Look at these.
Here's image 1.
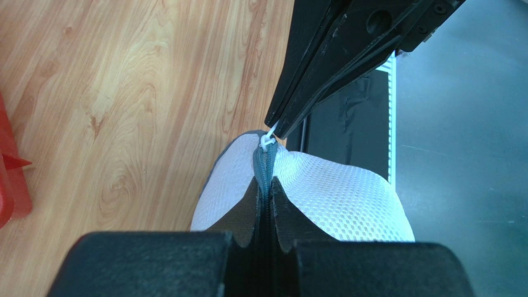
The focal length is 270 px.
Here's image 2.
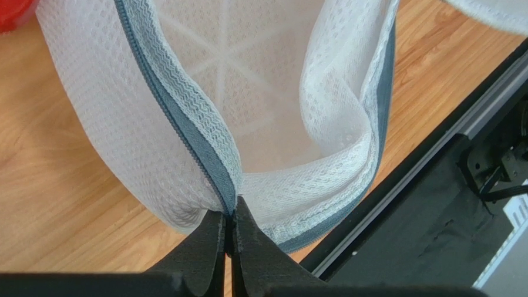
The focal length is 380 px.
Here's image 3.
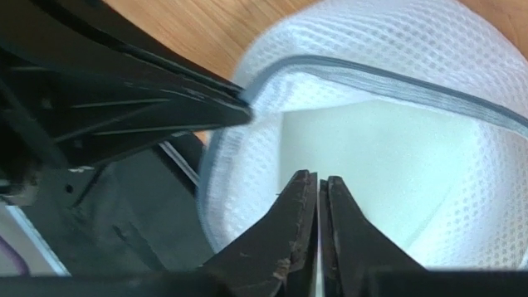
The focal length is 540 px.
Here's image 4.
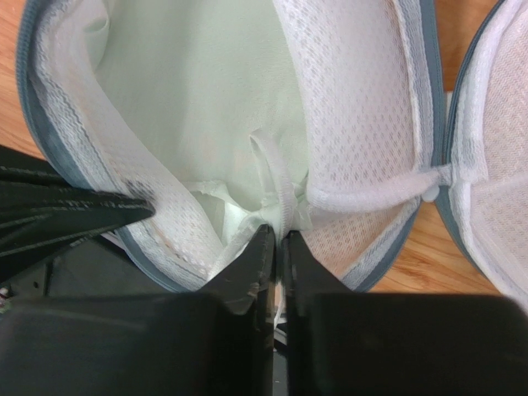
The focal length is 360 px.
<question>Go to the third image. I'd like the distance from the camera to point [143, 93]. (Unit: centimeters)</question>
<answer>21.6 centimeters</answer>
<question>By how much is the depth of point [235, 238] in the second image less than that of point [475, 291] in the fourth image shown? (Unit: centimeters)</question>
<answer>6.6 centimeters</answer>
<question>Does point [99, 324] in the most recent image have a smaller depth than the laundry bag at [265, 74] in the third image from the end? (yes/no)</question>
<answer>yes</answer>
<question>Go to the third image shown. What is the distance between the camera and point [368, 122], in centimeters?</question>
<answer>26.3 centimeters</answer>
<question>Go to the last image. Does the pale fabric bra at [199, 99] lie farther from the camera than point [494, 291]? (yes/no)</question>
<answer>yes</answer>
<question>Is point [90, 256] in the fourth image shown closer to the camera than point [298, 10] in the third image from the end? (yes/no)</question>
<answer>no</answer>
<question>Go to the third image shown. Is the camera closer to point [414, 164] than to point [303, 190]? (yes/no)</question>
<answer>no</answer>
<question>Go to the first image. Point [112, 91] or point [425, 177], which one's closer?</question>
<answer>point [112, 91]</answer>
